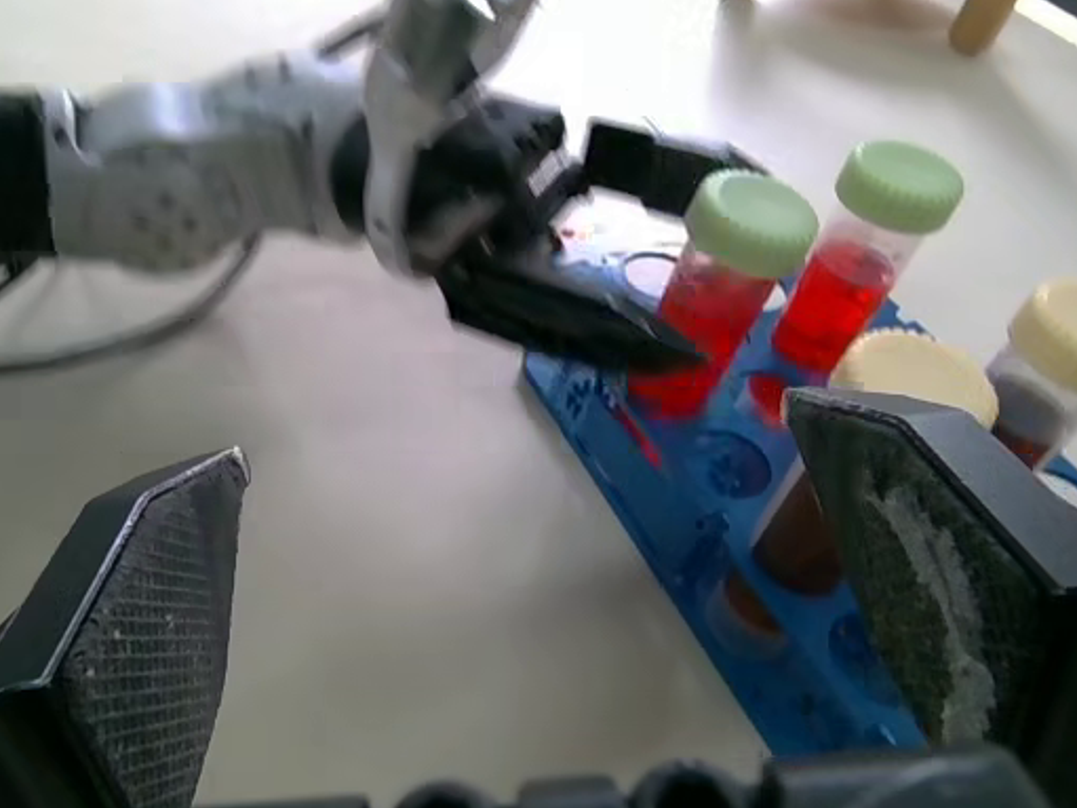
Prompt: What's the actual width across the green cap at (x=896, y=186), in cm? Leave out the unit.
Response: 3.2

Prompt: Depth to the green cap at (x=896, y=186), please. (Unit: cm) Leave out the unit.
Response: 23.2

